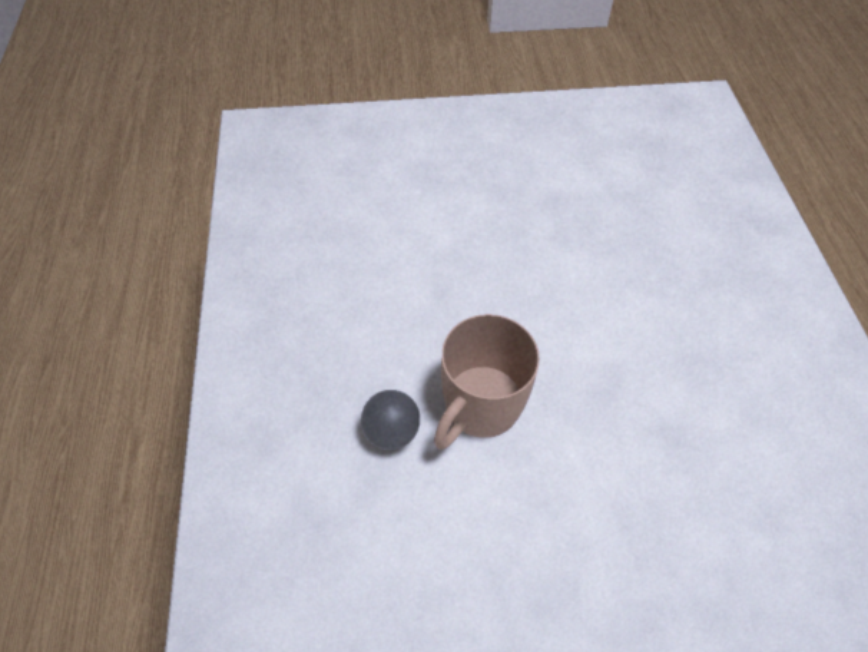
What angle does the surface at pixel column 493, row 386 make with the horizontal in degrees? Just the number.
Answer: 0
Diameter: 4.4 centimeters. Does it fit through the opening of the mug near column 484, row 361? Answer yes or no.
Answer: Yes
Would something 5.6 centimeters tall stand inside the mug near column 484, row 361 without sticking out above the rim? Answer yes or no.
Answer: Yes
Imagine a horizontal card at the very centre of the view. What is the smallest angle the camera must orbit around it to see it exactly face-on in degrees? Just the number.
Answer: 33
